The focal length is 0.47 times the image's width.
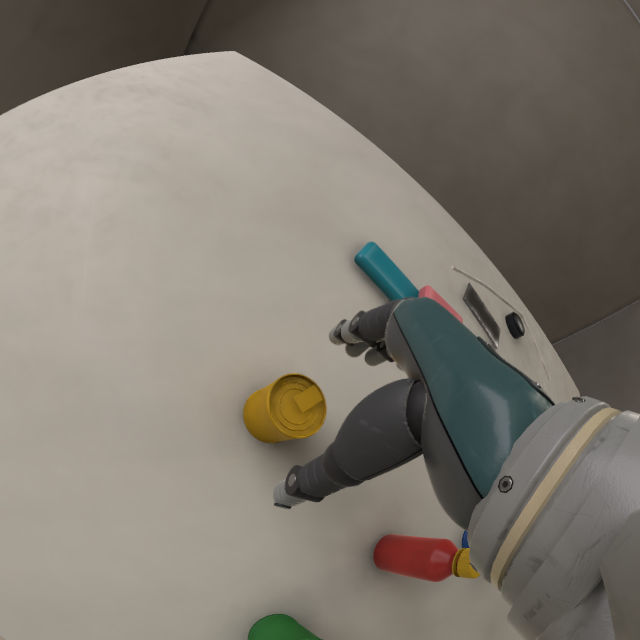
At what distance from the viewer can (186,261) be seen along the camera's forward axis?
0.894 ft

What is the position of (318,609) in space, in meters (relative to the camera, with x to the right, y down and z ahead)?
(-0.001, 0.266, 0.187)

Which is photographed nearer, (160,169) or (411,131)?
(160,169)

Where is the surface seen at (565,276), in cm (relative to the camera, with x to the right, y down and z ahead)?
(210.6, -37.3, 197.9)

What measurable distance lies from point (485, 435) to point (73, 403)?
25.0 centimetres

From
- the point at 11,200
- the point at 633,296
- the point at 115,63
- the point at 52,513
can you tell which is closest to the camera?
the point at 52,513

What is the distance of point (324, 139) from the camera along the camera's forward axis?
0.55 m

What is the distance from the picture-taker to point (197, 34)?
1462 mm

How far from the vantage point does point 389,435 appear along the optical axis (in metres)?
0.09

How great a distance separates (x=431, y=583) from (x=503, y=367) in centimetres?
36.6

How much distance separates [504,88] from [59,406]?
2303 mm

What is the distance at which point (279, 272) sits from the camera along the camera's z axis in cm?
33.2

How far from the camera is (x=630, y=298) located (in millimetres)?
1757

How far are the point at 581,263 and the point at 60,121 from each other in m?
3.00

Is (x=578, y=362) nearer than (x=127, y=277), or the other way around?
(x=127, y=277)

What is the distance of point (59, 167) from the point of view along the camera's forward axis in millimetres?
218

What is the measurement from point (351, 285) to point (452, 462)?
0.33 m

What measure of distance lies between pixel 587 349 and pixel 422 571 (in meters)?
3.10

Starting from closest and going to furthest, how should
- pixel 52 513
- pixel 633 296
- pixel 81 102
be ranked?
pixel 52 513 → pixel 81 102 → pixel 633 296

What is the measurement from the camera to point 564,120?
3.926 ft

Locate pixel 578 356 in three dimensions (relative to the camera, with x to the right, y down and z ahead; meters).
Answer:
(2.472, 0.349, 2.136)

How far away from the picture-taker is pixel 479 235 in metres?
2.09

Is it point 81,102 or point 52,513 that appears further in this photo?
point 81,102
